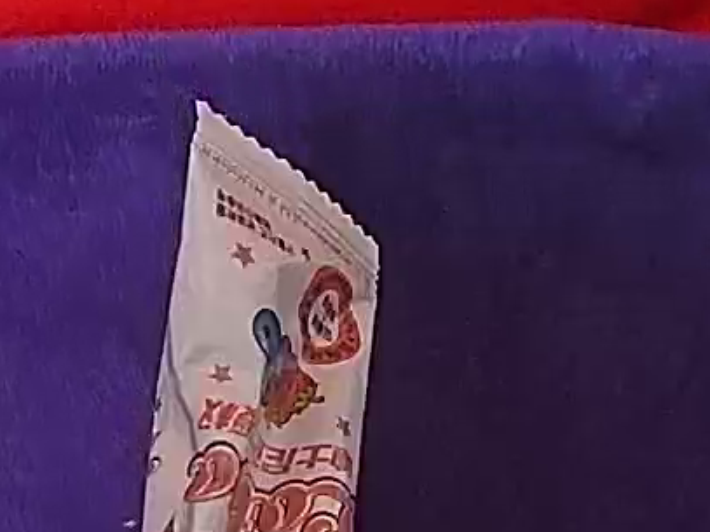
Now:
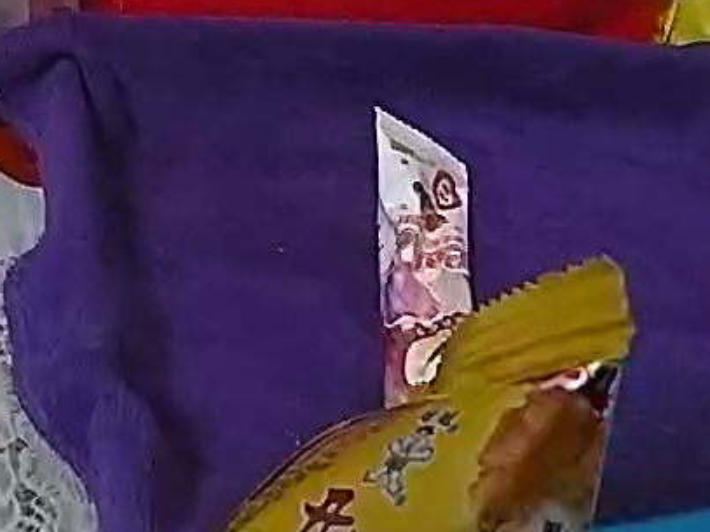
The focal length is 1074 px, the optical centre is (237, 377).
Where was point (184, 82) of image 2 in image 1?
out of view
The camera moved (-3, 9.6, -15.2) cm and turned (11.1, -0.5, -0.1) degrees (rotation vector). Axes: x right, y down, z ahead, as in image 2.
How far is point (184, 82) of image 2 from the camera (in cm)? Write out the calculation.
In image 1: out of view, so can't triangulate
Depth ≈ 34.1 cm
